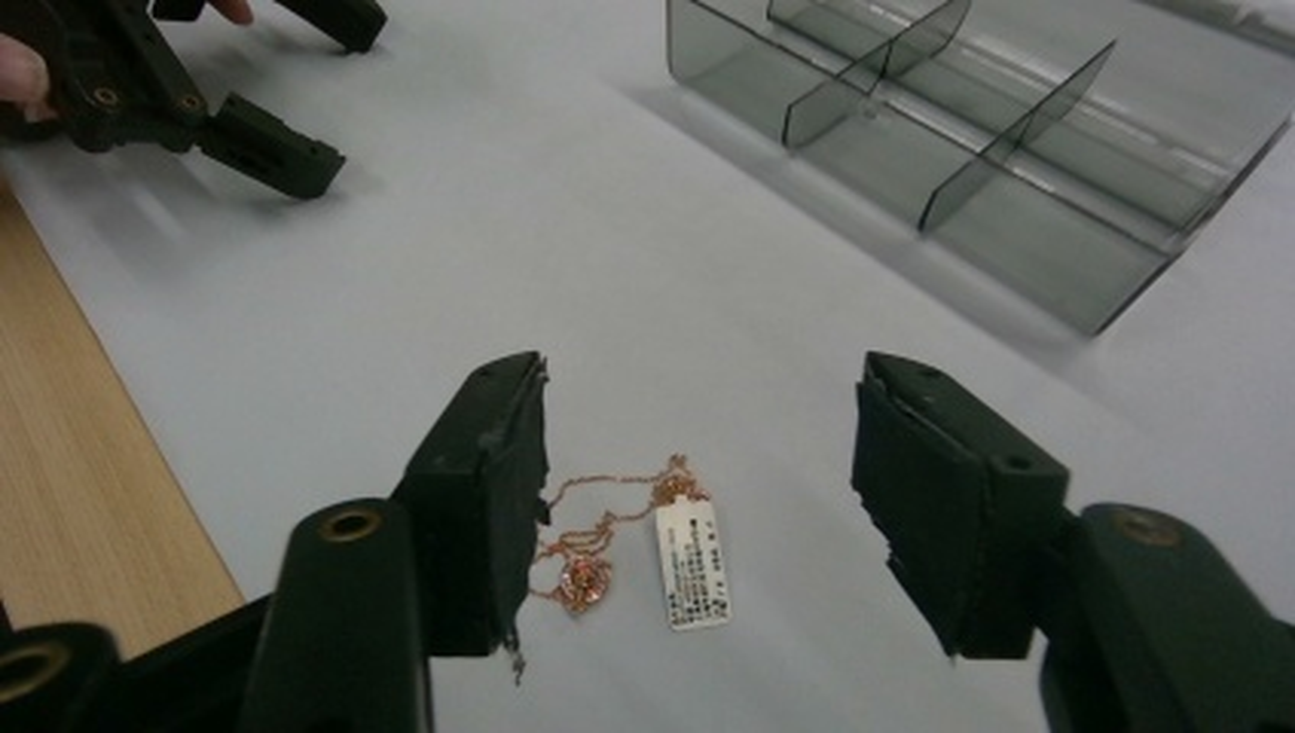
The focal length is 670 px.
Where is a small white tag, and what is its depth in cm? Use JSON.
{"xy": [691, 563], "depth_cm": 16.8}
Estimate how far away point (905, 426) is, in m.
0.09
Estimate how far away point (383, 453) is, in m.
0.19
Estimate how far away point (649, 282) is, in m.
0.22
